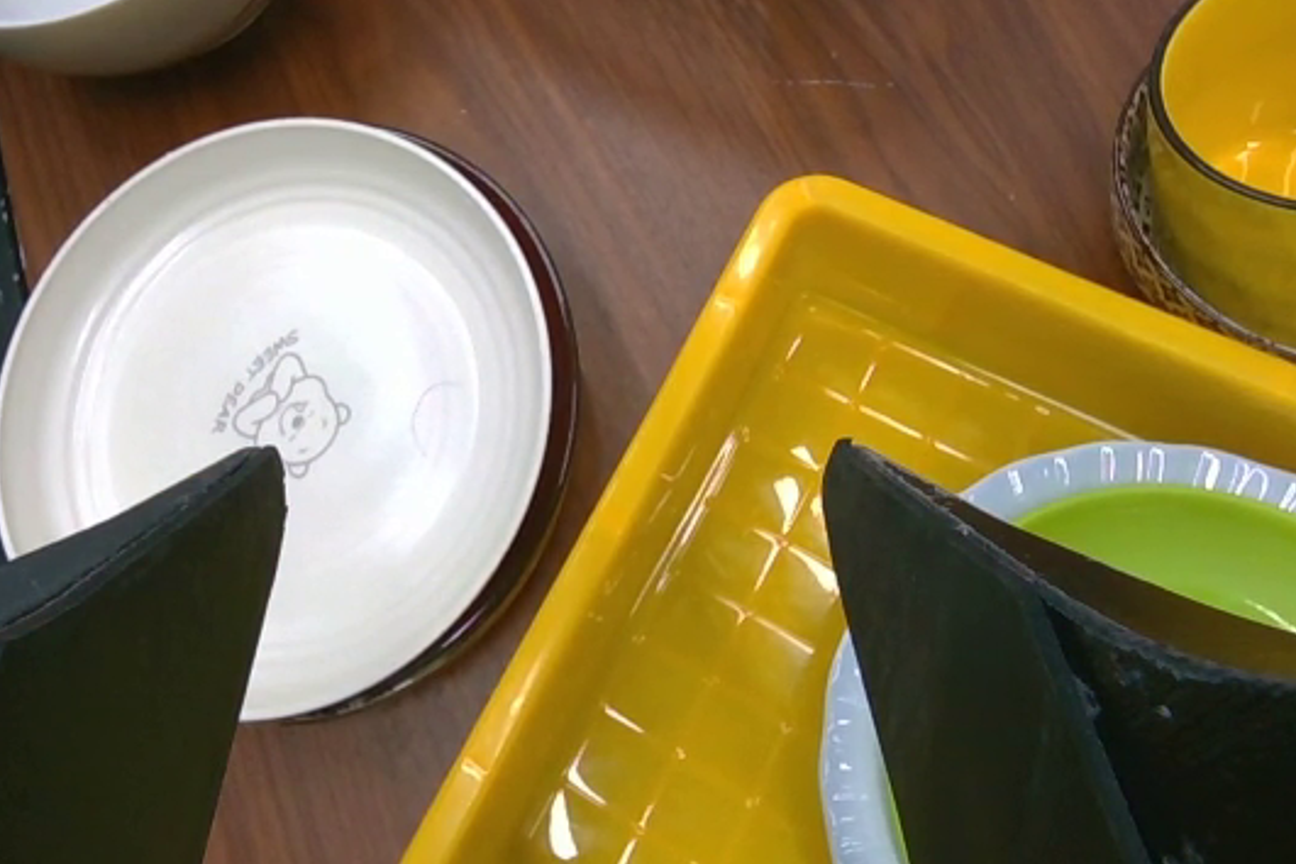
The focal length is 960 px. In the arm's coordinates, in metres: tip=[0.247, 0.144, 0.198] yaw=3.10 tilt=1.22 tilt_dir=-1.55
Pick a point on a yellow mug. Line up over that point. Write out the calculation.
Yellow mug: at (1236, 62)
Going straight down, the gripper lands at: (638, 574)
Error right in the picture ≈ 0.177 m
Error up in the picture ≈ 0.134 m
Picture right, in the arm's axes = (cos(yaw), sin(yaw)) = (cos(3.10), sin(3.10)) = (-0.999, 0.042)
Picture up, in the arm's axes = (-sin(yaw), cos(yaw)) = (-0.042, -0.999)
Move = error right * picture right + error up * picture up = 0.177 * (-0.999, 0.042) + 0.134 * (-0.042, -0.999) = (-0.182, -0.126) m
New position = tip + move = (0.247, 0.144) + (-0.182, -0.126) = (0.065, 0.018) m
Length of the move = sqrt((-0.182)^2 + (-0.126)^2) = 0.221 m
Lined up to begin with (within 0.02 m)? 0.221 >= 0.02, so no
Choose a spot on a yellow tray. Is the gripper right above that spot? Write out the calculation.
Yellow tray: at (633, 774)
Going straight down, the gripper lands at: (638, 574)
Error right in the picture ≈ -0.007 m
Error up in the picture ≈ -0.058 m
Picture right, in the arm's axes = (cos(yaw), sin(yaw)) = (cos(3.10), sin(3.10)) = (-0.999, 0.042)
Picture up, in the arm's axes = (-sin(yaw), cos(yaw)) = (-0.042, -0.999)
Move = error right * picture right + error up * picture up = -0.007 * (-0.999, 0.042) + (-0.058) * (-0.042, -0.999) = (0.009, 0.058) m
New position = tip + move = (0.247, 0.144) + (0.009, 0.058) = (0.256, 0.202) m
Length of the move = sqrt(0.009^2 + 0.058^2) = 0.059 m
Lined up (within 0.02 m)? 0.059 >= 0.02, so no
